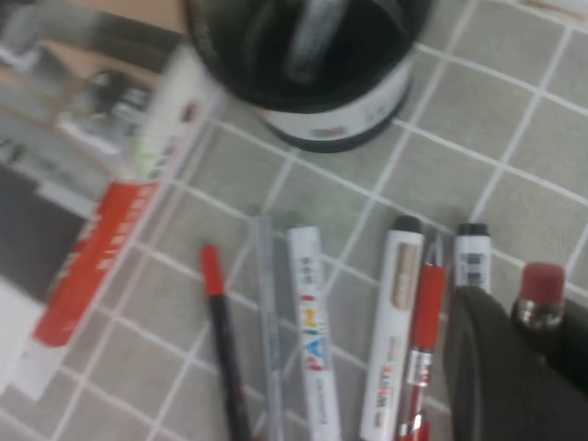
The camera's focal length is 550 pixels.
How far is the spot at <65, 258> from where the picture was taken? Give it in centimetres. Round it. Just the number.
29
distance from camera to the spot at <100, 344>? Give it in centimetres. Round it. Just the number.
31
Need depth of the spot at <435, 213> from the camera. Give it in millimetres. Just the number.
277
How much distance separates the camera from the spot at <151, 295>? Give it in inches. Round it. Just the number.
12
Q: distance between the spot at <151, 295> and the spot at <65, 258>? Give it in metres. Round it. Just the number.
0.05
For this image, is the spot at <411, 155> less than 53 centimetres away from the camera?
yes
